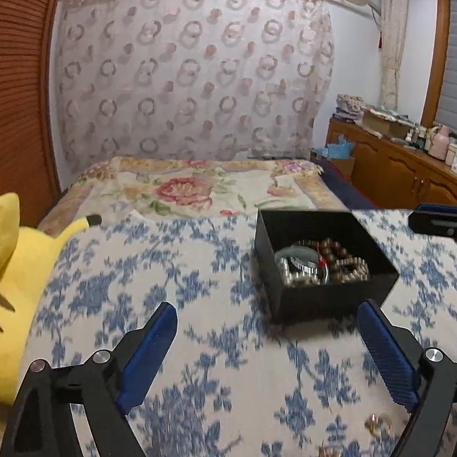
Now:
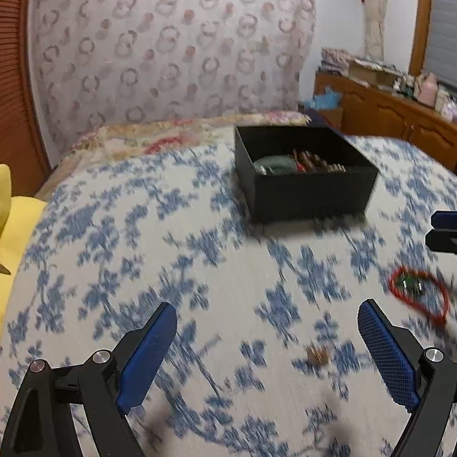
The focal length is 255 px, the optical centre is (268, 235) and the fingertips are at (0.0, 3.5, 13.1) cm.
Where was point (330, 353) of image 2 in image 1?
[338, 452]
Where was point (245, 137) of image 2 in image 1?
[267, 223]
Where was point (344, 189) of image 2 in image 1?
[364, 294]
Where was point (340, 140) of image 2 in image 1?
[362, 230]
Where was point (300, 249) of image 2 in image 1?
[318, 353]
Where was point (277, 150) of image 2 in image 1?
[298, 236]
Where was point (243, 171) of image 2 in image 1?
[264, 260]
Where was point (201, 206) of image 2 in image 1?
[222, 296]
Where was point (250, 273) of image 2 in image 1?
[270, 377]
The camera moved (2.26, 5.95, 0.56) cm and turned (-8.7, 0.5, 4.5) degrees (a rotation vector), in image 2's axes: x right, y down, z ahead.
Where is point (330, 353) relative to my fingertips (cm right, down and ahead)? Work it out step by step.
Same point in image 1: (338, 452)
Lens distortion: too large to triangulate
Depth by eye ≈ 15.4 cm
Right of the camera ≈ 4.2 cm
Down from the camera ≈ 7.9 cm
Offset = (right, down, depth) - fingertips = (4.2, 7.9, 15.4) - (0.0, 3.5, 13.1) = (4.2, 4.4, 2.3) cm
Between the fingers? no
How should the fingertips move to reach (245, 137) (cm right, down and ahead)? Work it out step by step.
Same point in image 1: (267, 223)
Lens distortion: too large to triangulate
Depth by eye ≈ 30.0 cm
Right of the camera ≈ -2.9 cm
Down from the camera ≈ -12.1 cm
Offset = (right, down, depth) - fingertips = (-2.9, -12.1, 30.0) - (0.0, 3.5, 13.1) = (-2.9, -15.6, 16.9) cm
Between the fingers? no
